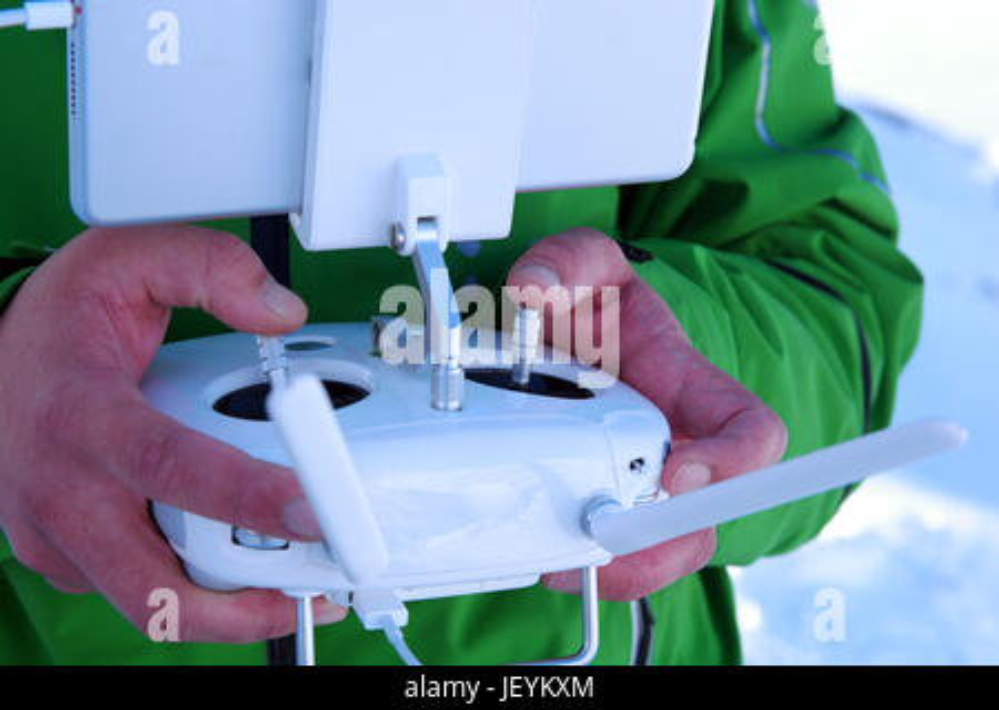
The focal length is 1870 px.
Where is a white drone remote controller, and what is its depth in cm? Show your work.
Position in the image: (458, 471)
Edge pixels: (152, 404), (957, 444)
Apparent size = sqrt((957 - 152)^2 + (444 - 404)^2) = 806 px
Actual size: about 26.2 cm
Depth = focal length * actual size / apparent size = 1870 * 26.2 / 806 = 60.8 cm
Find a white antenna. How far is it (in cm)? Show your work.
Position in the image: (769, 487)
Edge pixels: (596, 535), (960, 429)
Apparent size = sqrt((960 - 596)^2 + (535 - 429)^2) = 379 px
Actual size: about 11.2 cm
Depth = focal length * actual size / apparent size = 1870 * 11.2 / 379 = 55.3 cm
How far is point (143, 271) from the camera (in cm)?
64.0
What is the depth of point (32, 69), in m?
0.741
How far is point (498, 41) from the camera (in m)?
0.630
